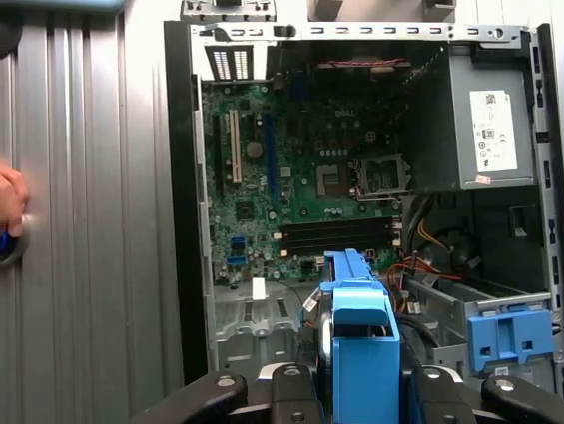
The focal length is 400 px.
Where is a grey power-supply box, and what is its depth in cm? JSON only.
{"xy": [490, 124], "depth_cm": 38.0}
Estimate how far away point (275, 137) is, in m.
0.487
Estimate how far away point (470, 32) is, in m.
0.366
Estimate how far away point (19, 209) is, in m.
0.430
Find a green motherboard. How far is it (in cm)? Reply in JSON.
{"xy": [300, 174], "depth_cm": 49.0}
